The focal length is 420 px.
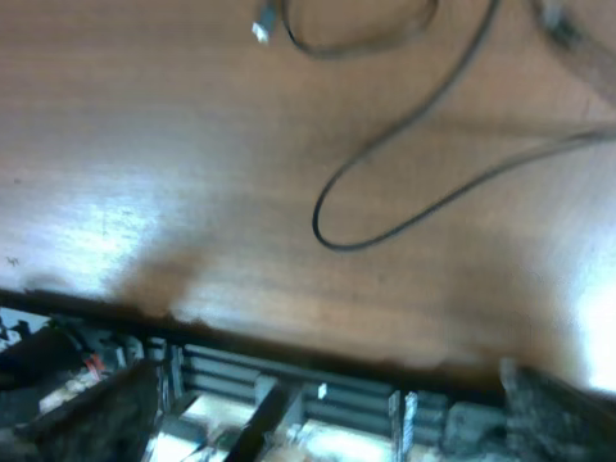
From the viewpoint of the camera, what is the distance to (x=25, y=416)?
0.38 m

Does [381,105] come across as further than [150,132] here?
No

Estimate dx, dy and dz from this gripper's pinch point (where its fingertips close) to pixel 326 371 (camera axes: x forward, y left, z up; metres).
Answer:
(0.283, -0.011, -0.093)

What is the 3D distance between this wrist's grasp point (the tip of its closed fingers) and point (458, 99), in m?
0.24

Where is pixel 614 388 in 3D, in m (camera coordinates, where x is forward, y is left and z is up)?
(0.302, -0.236, -0.121)

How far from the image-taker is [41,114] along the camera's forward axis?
0.42 metres

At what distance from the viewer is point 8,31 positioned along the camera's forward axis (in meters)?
0.40

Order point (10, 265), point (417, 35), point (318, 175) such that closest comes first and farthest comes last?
point (417, 35) < point (318, 175) < point (10, 265)

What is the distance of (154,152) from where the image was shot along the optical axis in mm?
384

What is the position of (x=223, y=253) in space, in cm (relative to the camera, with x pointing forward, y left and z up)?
(39.2, 7.7, -2.1)

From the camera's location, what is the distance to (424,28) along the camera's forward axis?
27.5 cm

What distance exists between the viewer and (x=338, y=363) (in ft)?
1.26

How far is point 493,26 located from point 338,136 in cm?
12.9

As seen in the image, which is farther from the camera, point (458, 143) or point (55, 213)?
point (55, 213)

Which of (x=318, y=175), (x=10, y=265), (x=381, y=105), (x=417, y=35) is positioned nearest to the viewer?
(x=417, y=35)

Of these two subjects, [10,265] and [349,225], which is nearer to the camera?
[349,225]

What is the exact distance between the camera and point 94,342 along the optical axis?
453mm

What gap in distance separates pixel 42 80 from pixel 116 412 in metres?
0.43

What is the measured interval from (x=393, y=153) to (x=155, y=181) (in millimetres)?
221

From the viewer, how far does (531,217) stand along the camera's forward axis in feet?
0.94

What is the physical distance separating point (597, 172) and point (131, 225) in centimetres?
39.9

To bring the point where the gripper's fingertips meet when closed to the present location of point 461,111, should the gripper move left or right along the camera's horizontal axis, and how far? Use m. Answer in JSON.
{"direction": "right", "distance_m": 0.100}

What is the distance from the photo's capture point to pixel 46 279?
49.0 cm

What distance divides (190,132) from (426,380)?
297 mm

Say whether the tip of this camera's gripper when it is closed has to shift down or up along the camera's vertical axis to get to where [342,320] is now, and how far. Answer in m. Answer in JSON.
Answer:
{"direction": "down", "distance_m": 0.045}

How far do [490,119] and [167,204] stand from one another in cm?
28.7

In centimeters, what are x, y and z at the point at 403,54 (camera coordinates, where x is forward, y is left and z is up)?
(28.5, -6.7, 12.3)
